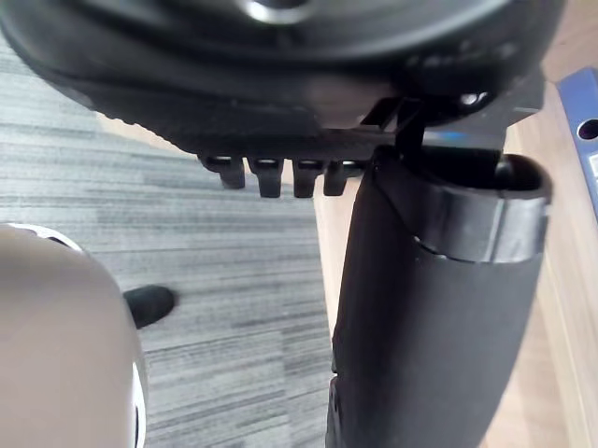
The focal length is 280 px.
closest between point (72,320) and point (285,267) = point (72,320)
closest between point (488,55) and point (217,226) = point (488,55)
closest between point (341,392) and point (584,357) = point (341,392)
